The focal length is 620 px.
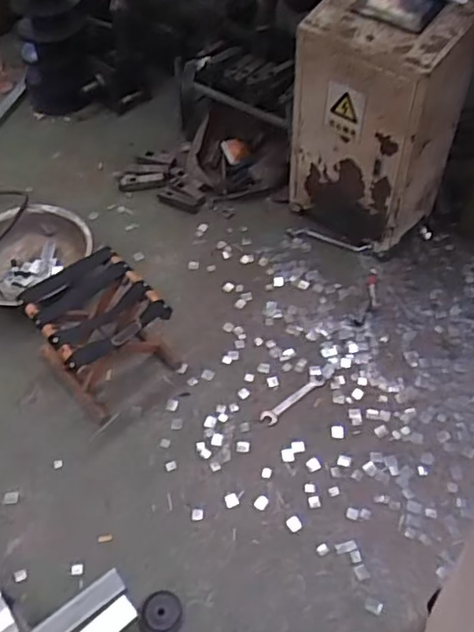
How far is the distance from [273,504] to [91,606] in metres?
0.48

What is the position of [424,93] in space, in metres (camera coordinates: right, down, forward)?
(0.451, -0.536, 1.471)

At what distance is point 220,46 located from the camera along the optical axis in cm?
218.1

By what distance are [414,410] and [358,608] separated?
505 millimetres

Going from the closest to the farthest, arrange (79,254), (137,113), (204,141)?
(79,254)
(204,141)
(137,113)

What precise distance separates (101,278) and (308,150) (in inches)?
28.02

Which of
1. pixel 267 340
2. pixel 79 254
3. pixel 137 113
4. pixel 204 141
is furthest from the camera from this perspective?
pixel 137 113

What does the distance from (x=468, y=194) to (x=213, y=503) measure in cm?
128.5

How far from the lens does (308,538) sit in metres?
1.42

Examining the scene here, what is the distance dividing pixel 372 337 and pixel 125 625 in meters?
0.97

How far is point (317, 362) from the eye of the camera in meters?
1.71

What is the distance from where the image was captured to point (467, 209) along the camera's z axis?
2.01m

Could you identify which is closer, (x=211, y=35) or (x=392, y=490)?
(x=392, y=490)

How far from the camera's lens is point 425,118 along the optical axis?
1568 mm

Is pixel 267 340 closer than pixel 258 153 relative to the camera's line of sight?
Yes

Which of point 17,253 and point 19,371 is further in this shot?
point 17,253

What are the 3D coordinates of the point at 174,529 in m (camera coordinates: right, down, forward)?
(-0.143, 0.493, 1.444)

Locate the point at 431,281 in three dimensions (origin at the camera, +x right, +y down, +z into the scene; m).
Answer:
(0.589, -0.104, 1.865)

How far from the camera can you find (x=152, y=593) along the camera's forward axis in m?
1.35

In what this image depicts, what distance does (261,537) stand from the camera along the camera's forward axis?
56.16 inches

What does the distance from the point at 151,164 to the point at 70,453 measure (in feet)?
3.65

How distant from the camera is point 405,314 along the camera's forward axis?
179.6cm

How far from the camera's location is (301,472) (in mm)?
1524
